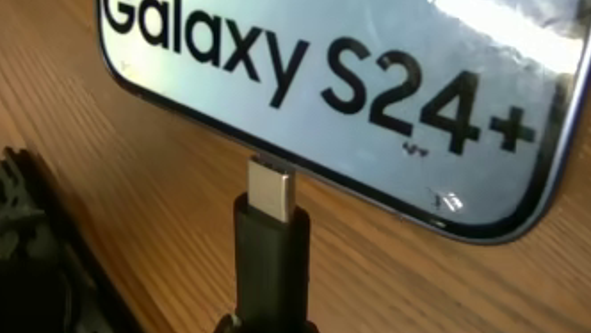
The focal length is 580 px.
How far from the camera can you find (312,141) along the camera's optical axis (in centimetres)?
7.2

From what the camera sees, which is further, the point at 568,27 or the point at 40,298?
the point at 40,298

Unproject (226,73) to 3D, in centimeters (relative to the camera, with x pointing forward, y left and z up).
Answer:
(7.8, 0.9, 1.3)

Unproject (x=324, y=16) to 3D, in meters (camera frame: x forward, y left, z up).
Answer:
(0.065, -0.003, 0.017)

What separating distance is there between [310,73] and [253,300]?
3.9cm

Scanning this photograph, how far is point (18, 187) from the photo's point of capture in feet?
1.527

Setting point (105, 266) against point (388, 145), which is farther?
point (105, 266)

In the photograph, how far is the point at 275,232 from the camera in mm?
85

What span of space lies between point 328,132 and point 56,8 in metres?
0.510

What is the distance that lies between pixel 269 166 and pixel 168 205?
1.083ft

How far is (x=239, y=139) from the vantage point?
0.080 m

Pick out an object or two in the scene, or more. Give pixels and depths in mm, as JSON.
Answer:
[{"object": "charger", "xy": [273, 266], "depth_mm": 86}]

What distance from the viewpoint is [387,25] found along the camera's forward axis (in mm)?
61

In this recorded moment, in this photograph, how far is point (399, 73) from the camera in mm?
62

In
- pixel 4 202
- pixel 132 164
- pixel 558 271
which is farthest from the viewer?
pixel 4 202

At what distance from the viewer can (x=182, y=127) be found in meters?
0.403

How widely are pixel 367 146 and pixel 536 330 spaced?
0.236 m

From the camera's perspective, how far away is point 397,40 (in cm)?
6.1
